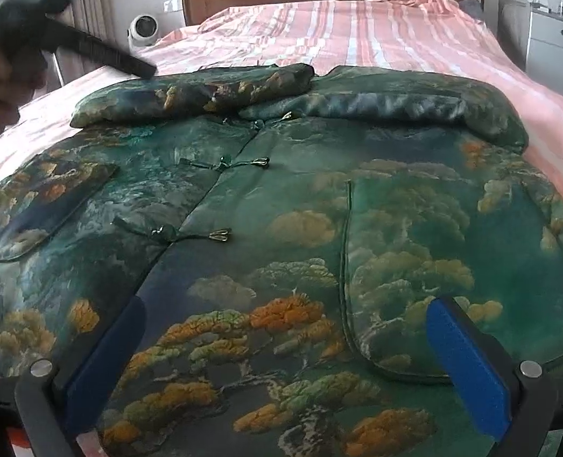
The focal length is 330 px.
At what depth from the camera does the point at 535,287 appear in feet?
0.445

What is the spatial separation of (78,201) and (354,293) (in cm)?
22.6

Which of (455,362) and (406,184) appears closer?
(455,362)

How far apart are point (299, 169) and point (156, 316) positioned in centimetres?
15.2

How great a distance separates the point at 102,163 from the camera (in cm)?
28.8

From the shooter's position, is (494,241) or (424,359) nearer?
(424,359)

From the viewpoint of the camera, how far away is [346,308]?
14.9 cm

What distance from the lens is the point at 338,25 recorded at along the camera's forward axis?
131.5cm

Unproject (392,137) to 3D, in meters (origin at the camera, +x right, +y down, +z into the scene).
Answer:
(0.104, -0.083, 0.288)

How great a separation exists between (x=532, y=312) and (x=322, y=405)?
0.111 m

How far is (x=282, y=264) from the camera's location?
173 mm

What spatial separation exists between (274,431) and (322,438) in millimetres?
18

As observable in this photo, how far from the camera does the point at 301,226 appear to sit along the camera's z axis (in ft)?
0.639

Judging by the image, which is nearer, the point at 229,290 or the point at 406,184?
the point at 229,290

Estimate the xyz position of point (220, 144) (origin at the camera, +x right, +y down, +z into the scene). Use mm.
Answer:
(-58, -80, 305)

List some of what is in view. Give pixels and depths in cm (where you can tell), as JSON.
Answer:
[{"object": "pink striped bed", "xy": [387, 35]}, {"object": "large green padded jacket", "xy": [279, 239], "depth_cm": 18.8}, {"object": "white dresser", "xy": [558, 45]}, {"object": "small white fan", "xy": [143, 29], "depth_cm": 192.4}]

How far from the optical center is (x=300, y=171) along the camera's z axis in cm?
24.3

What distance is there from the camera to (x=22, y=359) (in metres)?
0.125
